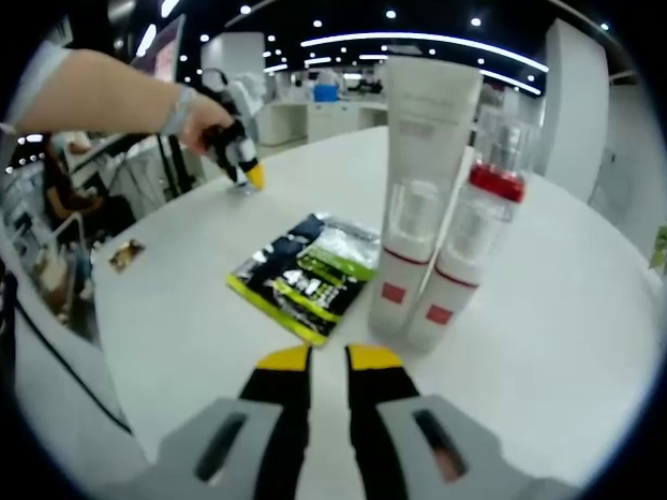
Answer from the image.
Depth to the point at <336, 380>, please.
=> 0.141 m
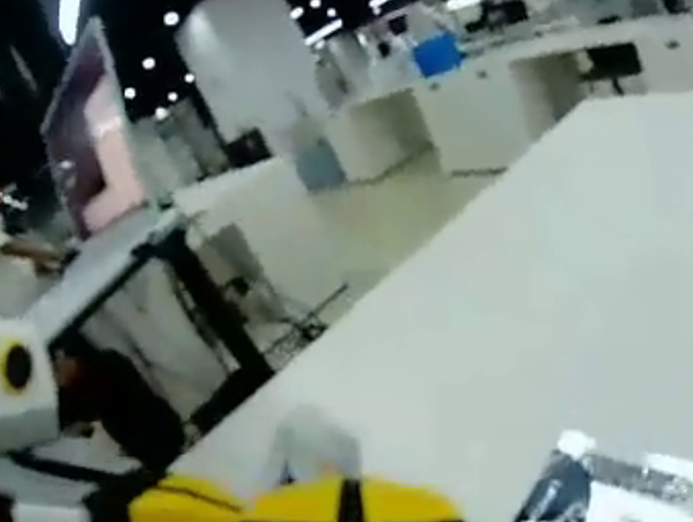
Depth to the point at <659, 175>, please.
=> 0.427 m
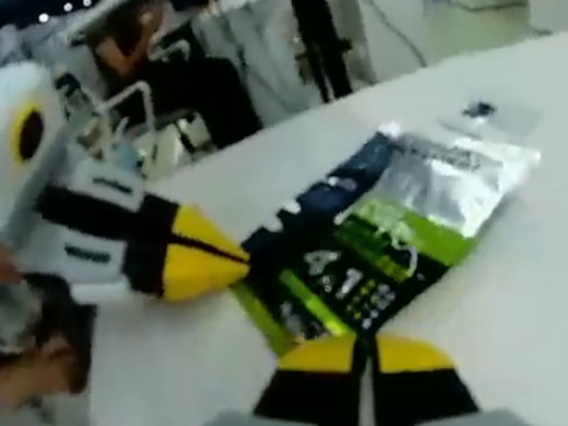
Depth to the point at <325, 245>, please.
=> 0.168 m
